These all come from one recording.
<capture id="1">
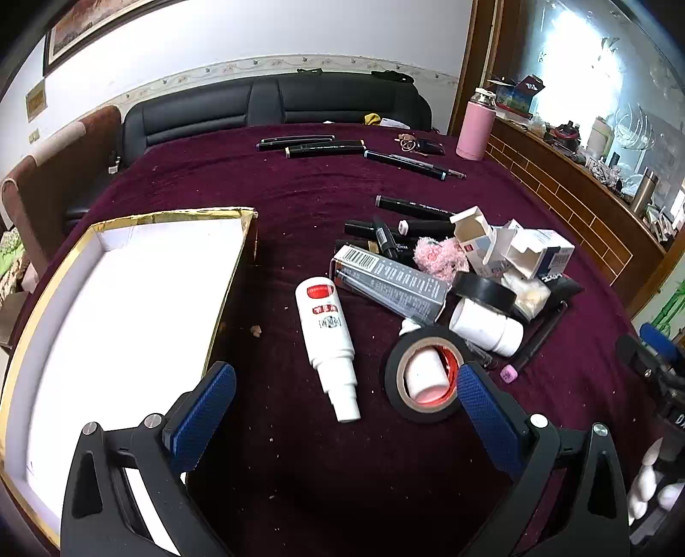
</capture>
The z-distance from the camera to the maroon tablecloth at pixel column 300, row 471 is 125 mm.
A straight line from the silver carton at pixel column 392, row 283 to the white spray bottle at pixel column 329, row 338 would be 67 mm long.
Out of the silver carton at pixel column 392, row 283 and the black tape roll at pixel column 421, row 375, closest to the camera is the black tape roll.
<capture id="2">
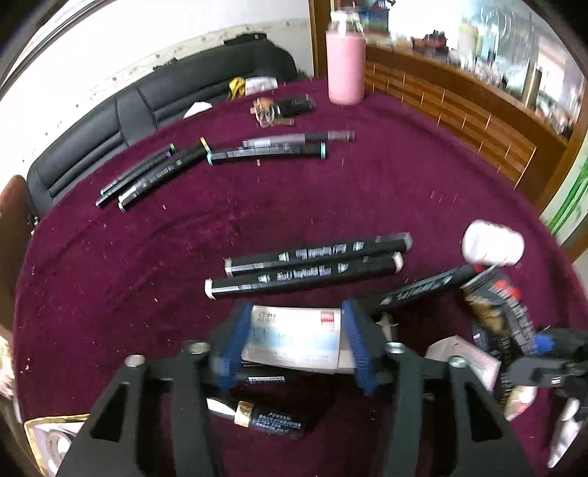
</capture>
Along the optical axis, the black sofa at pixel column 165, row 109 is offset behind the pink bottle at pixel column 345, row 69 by 565 mm.
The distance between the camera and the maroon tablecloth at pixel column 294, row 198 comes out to 211 mm.
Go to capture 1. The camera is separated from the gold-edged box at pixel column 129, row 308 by 172 mm.
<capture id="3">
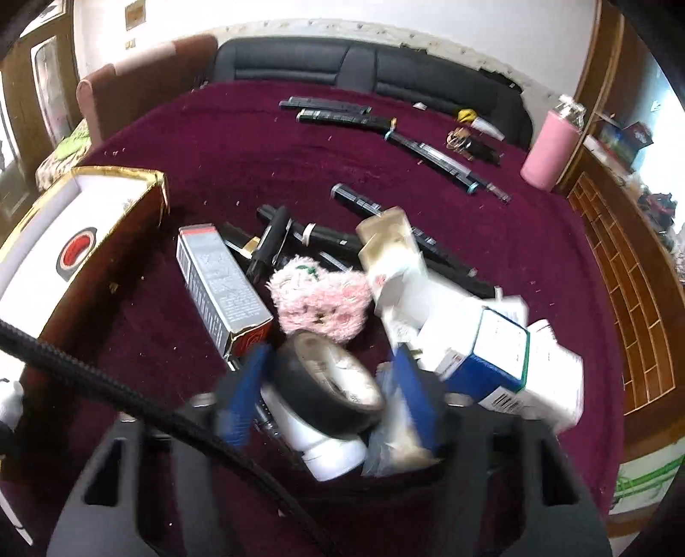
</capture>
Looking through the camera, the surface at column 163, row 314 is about 156 mm away.
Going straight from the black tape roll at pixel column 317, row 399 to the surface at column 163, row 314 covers 129 mm.
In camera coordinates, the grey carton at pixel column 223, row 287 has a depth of 143 mm.
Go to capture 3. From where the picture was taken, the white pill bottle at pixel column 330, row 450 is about 99 mm away.
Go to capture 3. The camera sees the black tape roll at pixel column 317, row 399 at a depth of 95 mm.
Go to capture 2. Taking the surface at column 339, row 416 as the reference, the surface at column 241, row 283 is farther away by 44 mm.
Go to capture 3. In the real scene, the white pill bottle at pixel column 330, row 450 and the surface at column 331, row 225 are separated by 168 mm, point to point.
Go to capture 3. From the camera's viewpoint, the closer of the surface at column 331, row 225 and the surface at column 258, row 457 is the surface at column 258, row 457.
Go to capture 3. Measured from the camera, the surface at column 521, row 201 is 288 mm away.
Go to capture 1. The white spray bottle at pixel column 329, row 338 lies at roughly 157 mm from the camera.
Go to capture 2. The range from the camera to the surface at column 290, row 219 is 197 mm.
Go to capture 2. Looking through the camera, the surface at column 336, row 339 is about 102 mm away.
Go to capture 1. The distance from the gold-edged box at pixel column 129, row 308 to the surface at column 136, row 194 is 264 mm.
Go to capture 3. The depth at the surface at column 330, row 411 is 94 mm.
